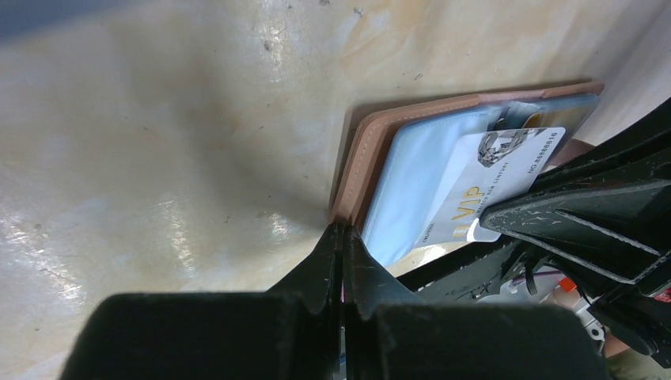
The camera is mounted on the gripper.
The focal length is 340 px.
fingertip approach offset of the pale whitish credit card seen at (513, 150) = 3.3 cm
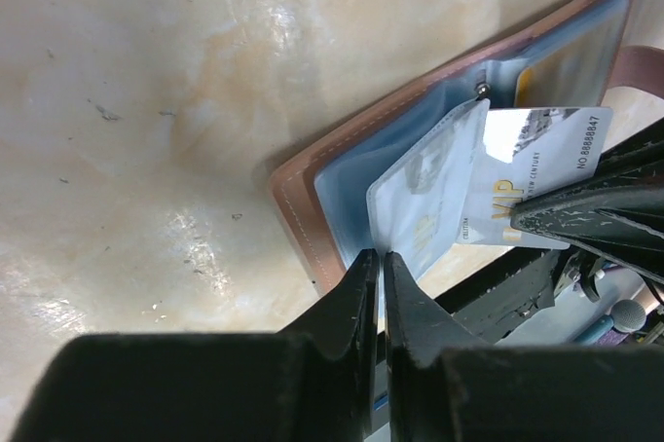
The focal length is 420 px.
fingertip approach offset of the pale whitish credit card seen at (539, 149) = 3.5 cm
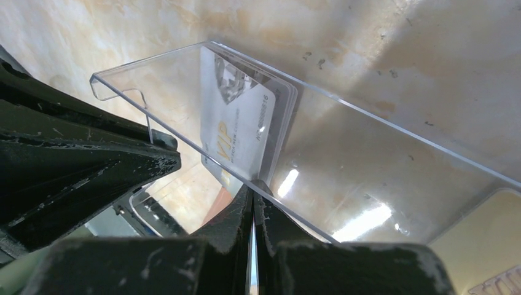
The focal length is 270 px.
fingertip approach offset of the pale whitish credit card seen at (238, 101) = 2.3 cm
